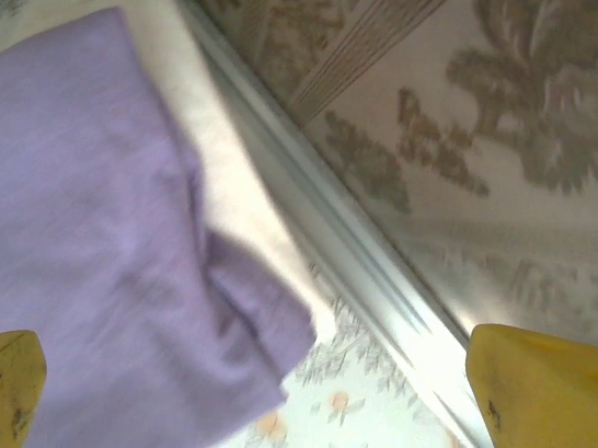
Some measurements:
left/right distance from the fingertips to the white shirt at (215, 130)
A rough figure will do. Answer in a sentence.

The lateral move that lines the hand up with the white shirt at (215, 130) is 2 centimeters left.

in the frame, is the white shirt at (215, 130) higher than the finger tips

Yes.

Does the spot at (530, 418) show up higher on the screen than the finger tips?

No.

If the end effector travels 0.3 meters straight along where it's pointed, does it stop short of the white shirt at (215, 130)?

No.

